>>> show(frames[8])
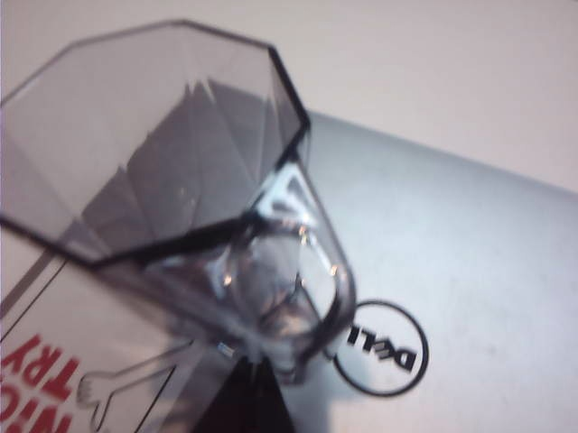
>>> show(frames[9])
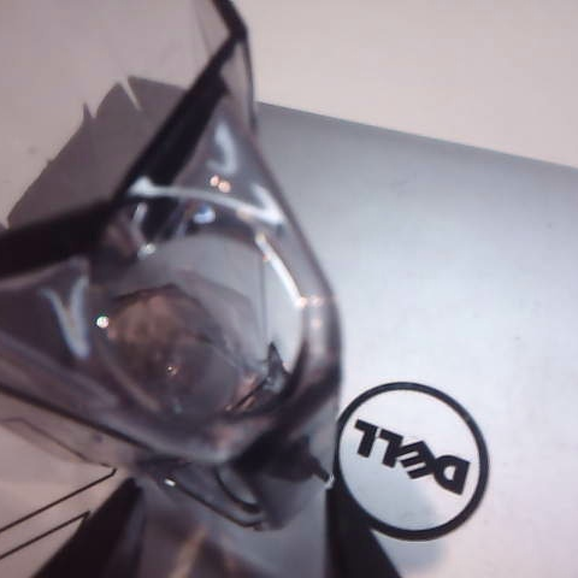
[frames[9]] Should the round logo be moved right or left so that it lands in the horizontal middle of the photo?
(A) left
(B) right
(A) left
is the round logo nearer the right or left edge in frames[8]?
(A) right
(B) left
(A) right
